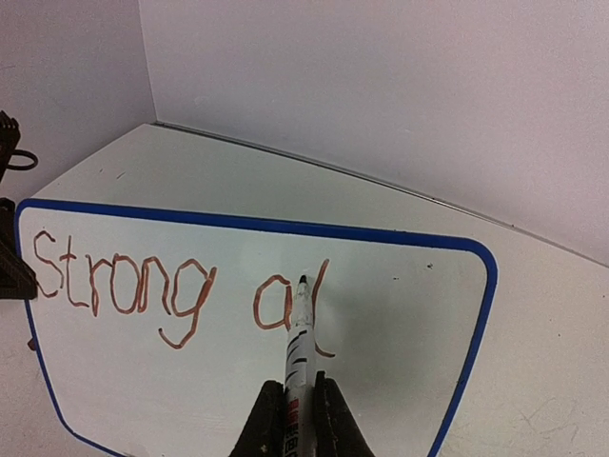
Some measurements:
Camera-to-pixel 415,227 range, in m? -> 0.459
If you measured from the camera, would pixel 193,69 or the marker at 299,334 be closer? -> marker at 299,334
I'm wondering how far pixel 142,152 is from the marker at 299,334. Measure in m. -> 0.632
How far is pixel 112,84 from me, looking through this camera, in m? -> 0.617
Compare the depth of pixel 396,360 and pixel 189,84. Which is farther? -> pixel 189,84
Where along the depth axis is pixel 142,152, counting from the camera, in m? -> 0.618
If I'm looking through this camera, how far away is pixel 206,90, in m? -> 0.646
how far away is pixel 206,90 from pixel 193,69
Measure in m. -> 0.057
